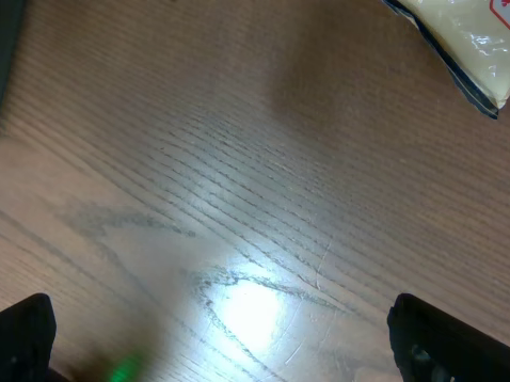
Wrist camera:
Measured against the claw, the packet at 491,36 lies right.
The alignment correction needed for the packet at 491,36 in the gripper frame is 0.105 meters right and 0.068 meters up.
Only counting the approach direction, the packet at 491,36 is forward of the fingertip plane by 0.074 meters.
